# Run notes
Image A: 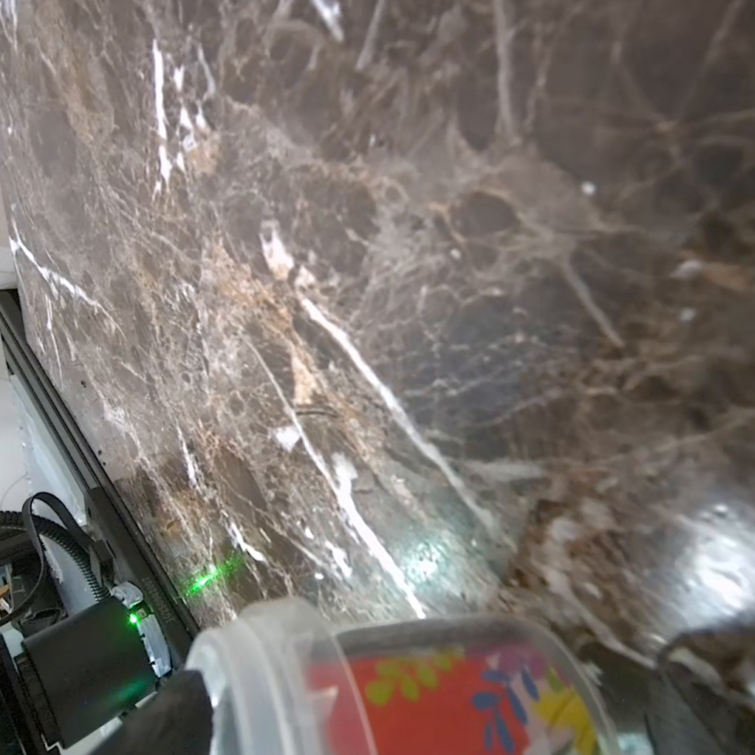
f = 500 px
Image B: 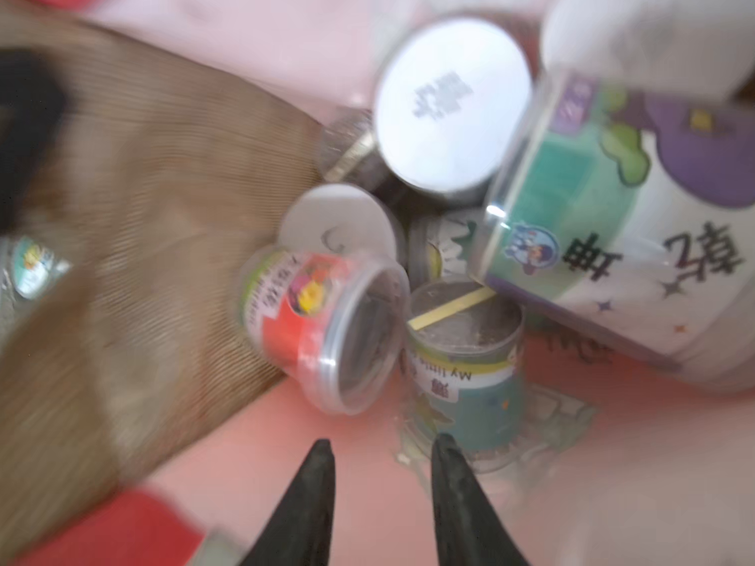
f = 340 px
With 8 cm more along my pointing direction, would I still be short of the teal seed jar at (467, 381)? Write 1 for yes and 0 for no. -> 0
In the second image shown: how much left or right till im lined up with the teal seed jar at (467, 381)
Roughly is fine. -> Right: 3 cm
